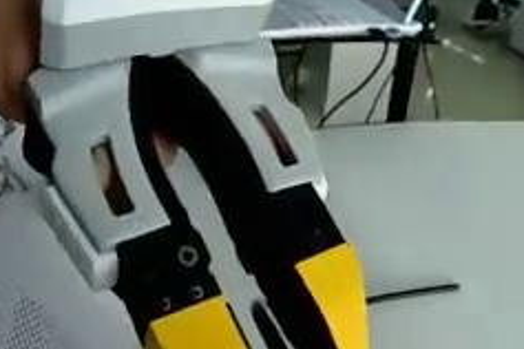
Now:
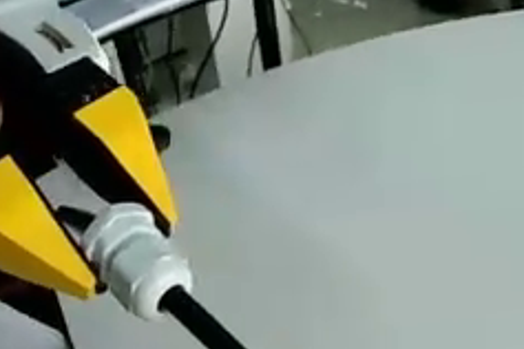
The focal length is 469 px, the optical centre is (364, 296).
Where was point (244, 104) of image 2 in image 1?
[368, 153]
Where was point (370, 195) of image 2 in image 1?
[472, 291]
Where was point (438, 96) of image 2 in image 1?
out of view
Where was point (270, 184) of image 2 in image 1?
[382, 248]
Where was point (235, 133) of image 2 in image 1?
[356, 181]
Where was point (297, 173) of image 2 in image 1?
[409, 245]
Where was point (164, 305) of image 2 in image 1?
moved
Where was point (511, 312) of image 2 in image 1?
out of view
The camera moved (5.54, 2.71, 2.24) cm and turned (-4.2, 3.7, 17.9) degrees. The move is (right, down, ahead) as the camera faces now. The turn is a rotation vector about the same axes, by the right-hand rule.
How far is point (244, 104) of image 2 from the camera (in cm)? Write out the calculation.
Same point in image 1: (368, 153)
Lens distortion: too large to triangulate
Estimated depth: about 52.8 cm
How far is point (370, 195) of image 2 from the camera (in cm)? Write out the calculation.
Same point in image 1: (472, 291)
Lens distortion: small
Corrected for the turn = (472, 291) rotated by (4.2, -3.7, -17.9) degrees = (430, 229)
Disparity in x = 430 - 370 = 60 px
Pixels from centre = 430 - 364 = 66 px
Depth = (focal length * move right - pixels from centre * move ahead) / disparity = (469 * 5.54 - 66 * 2.24) / 60 = (2598.26 - 147.84) / 60 = 2450.42 / 60 = 40.8 cm
